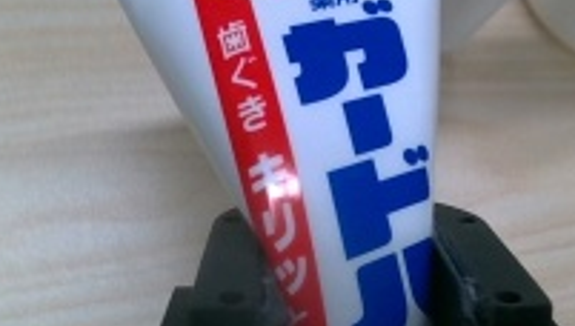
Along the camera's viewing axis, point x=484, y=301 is 7.6 centimeters out.
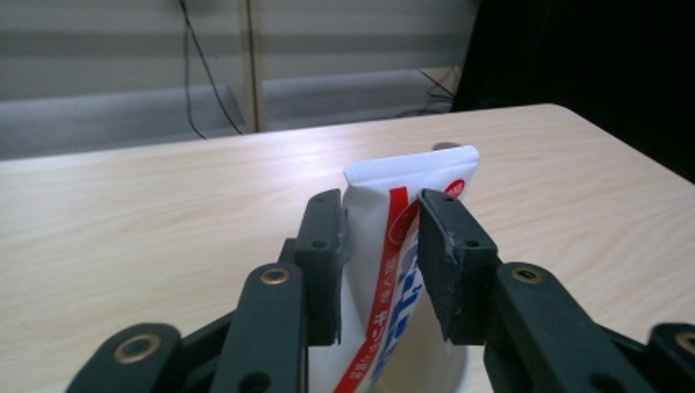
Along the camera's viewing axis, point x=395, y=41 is 143.2 centimeters out.
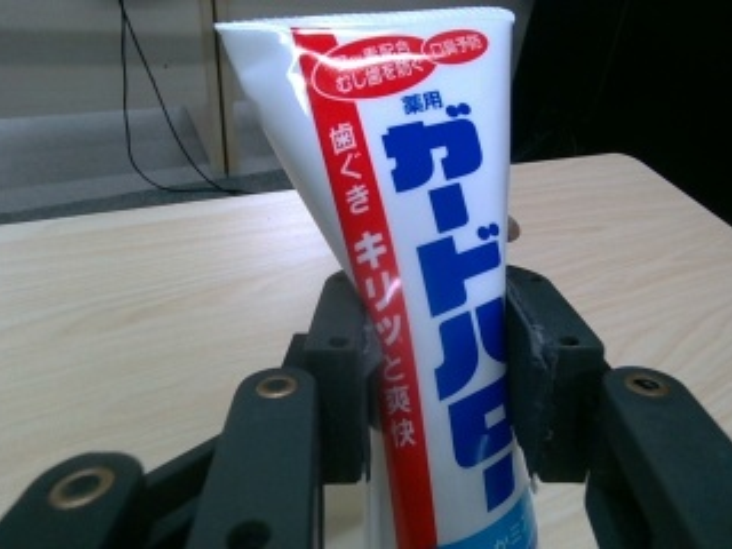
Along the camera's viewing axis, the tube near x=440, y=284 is 8.5 centimeters out.
